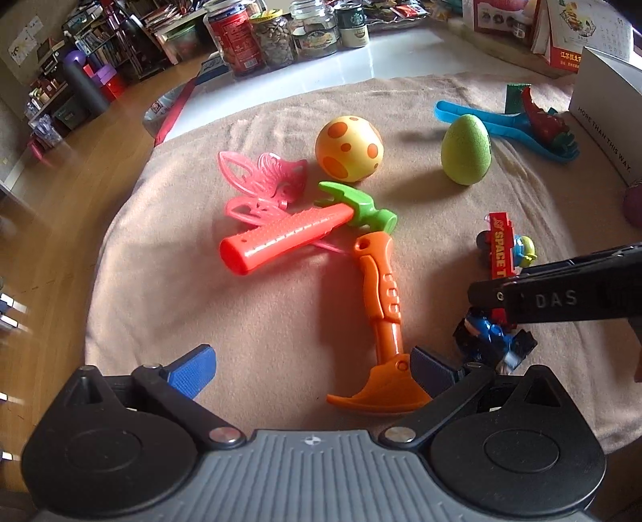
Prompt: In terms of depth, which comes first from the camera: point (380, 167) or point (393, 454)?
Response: point (393, 454)

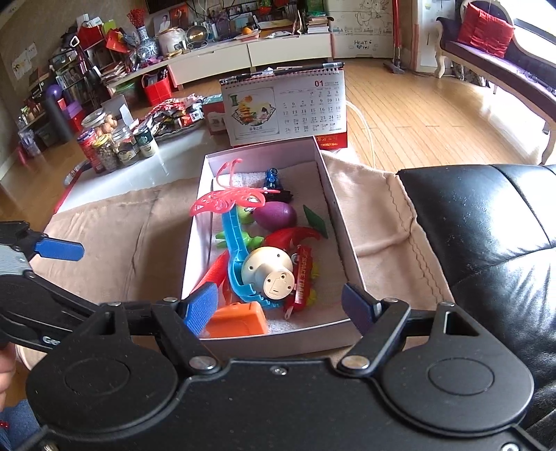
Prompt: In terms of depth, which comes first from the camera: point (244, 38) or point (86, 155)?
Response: point (86, 155)

